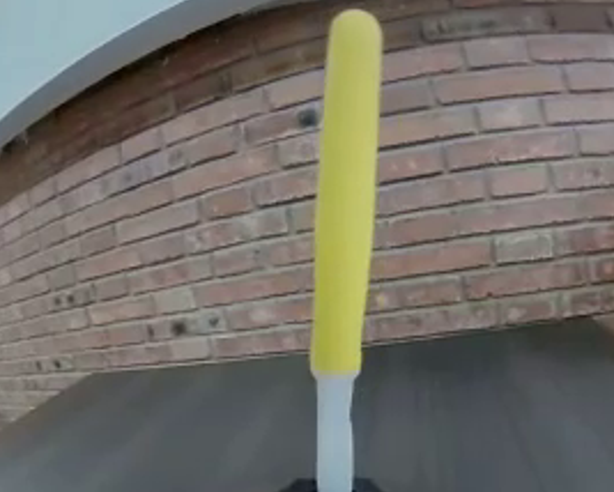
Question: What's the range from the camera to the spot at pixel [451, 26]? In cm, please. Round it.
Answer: 55 cm

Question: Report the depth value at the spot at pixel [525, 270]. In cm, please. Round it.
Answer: 55 cm

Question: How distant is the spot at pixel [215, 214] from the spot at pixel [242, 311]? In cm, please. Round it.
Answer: 20 cm

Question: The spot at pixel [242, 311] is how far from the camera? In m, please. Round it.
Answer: 0.71 m

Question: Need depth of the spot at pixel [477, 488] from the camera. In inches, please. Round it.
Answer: 9 in

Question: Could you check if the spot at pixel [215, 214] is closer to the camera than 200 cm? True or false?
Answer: true

